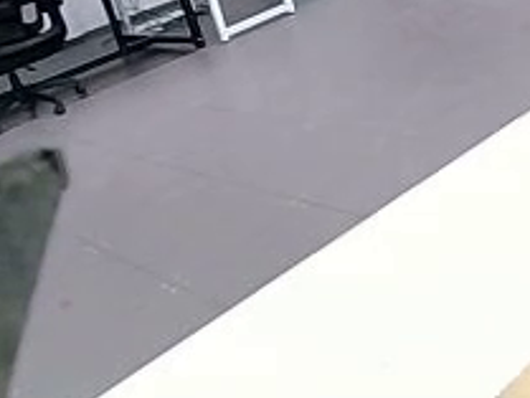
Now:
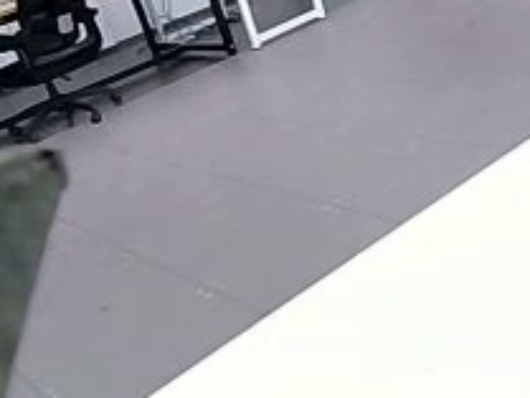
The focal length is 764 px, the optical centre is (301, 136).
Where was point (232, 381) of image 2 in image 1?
[190, 377]
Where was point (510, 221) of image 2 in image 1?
[472, 217]
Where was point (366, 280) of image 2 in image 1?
[327, 275]
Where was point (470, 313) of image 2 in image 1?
[430, 308]
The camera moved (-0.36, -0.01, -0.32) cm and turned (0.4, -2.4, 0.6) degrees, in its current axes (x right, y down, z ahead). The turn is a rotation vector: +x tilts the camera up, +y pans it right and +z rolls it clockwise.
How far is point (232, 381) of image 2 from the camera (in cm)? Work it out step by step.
Match in image 1: (190, 377)
Lens distortion: small
Without the rotation = (190, 377) rotated by (-0.4, 2.4, -0.6) degrees = (225, 383)
Shift in x = 225 - 232 = -7 px, too small to triangulate
Estimated depth: about 43.4 cm
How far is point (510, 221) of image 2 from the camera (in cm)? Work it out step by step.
Match in image 1: (472, 217)
Lens distortion: small
Without the rotation = (472, 217) rotated by (-0.4, 2.4, -0.6) degrees = (507, 221)
Shift in x = 507 - 510 = -3 px, too small to triangulate
Estimated depth: about 51.7 cm
